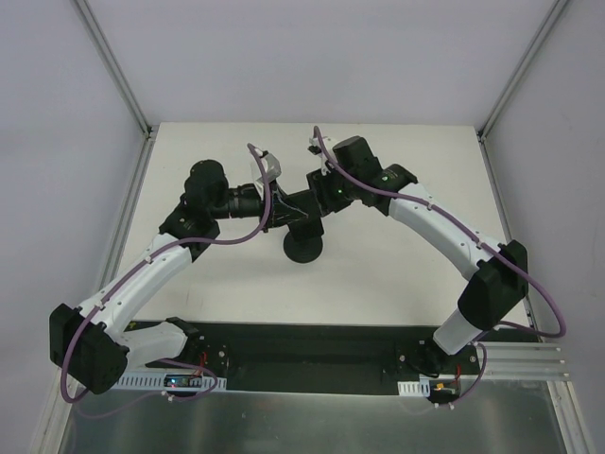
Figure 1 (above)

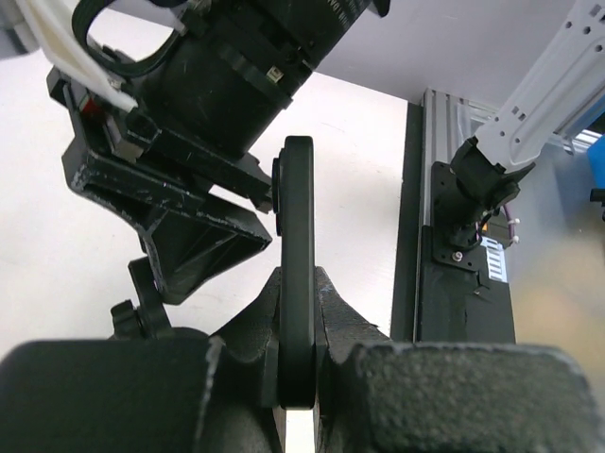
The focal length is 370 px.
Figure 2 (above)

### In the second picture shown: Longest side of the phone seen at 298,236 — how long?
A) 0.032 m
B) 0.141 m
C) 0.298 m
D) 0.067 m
D) 0.067 m

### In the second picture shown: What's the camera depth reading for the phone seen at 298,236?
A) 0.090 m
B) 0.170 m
A) 0.090 m

